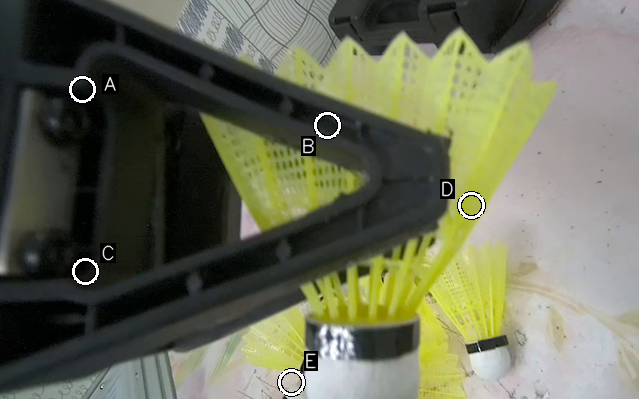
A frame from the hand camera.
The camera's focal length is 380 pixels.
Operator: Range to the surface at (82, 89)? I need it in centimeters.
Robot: 7.0 cm
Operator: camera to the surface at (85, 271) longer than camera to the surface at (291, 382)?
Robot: no
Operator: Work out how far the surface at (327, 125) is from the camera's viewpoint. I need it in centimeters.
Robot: 7.3 cm
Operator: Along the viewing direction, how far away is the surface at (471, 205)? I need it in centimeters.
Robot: 7.4 cm
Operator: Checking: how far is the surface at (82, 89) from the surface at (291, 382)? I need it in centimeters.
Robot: 33.9 cm
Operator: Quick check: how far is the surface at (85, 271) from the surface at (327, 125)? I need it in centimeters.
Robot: 4.8 cm
